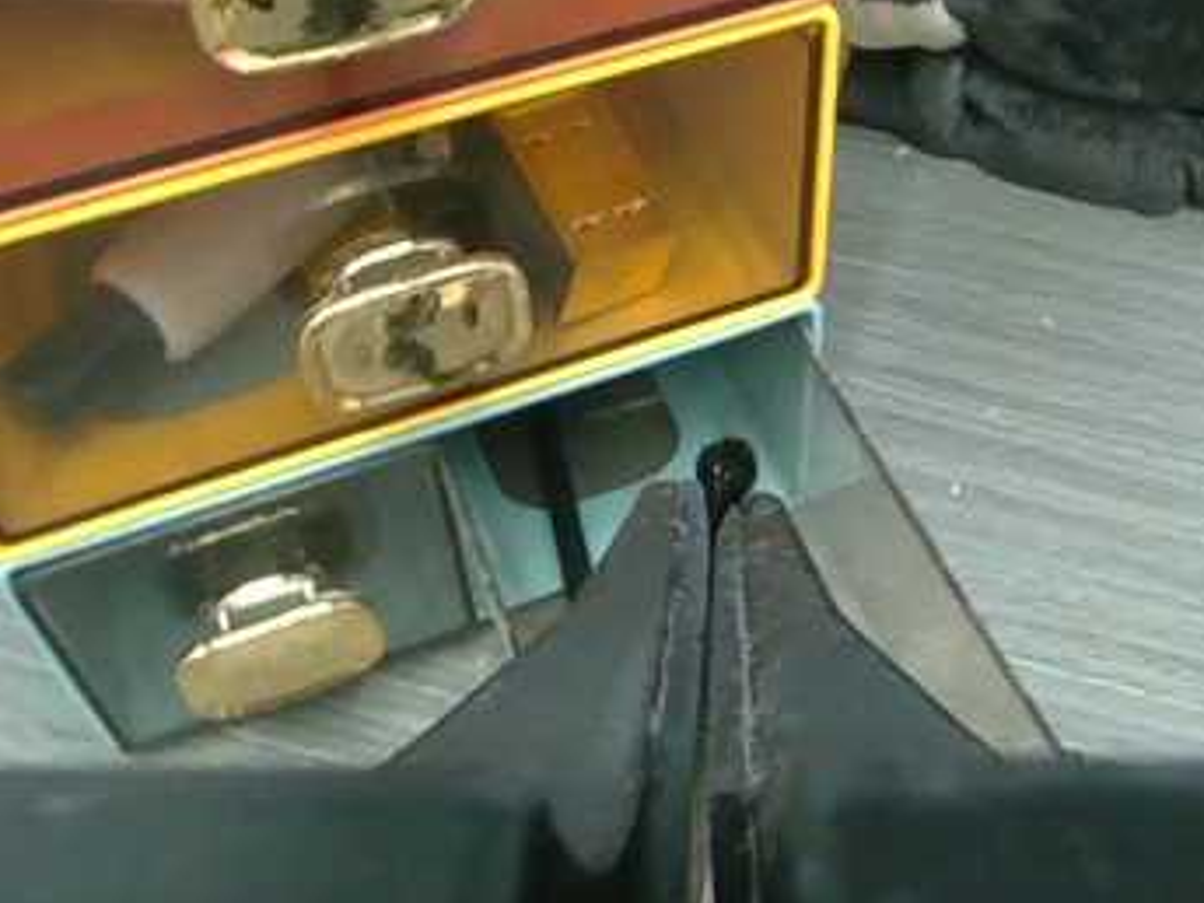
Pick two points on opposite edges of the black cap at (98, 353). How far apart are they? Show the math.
Real size ~ 2.7 cm
Edge pixels: (21, 418), (145, 315)
Apparent size = sqrt((145 - 21)**2 + (418 - 315)**2) = 161 px
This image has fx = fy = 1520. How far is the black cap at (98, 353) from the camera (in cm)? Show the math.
Depth = focal length * real size / apparent size = 1520 * 2.7 / 161 = 25.5 cm
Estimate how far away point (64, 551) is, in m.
0.27
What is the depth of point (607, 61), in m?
0.24
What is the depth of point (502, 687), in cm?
9.4
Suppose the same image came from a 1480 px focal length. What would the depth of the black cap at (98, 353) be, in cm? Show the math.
Depth = focal length * real size / apparent size = 1480 * 2.7 / 161 = 24.8 cm
